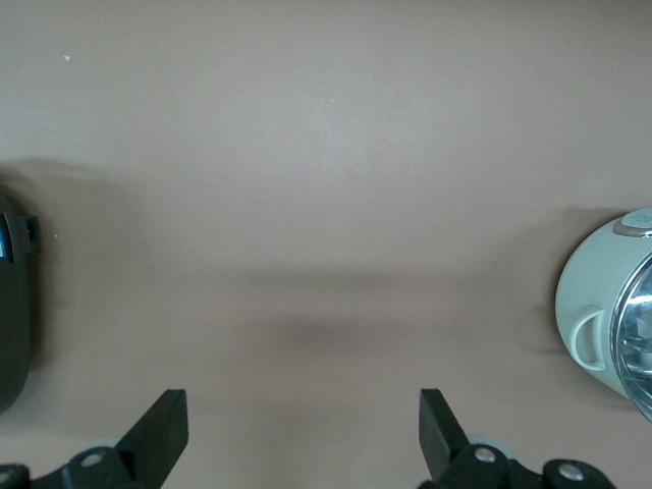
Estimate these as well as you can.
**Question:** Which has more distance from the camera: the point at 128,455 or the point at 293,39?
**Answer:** the point at 293,39

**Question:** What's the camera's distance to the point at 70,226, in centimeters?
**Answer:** ~56.5 cm

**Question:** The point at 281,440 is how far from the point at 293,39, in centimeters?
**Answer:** ~57.5 cm

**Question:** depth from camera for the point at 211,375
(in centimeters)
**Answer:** ~58.9 cm

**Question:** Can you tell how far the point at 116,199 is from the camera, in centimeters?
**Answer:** ~55.6 cm

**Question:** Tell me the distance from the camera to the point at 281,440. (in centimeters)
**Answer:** ~60.1 cm

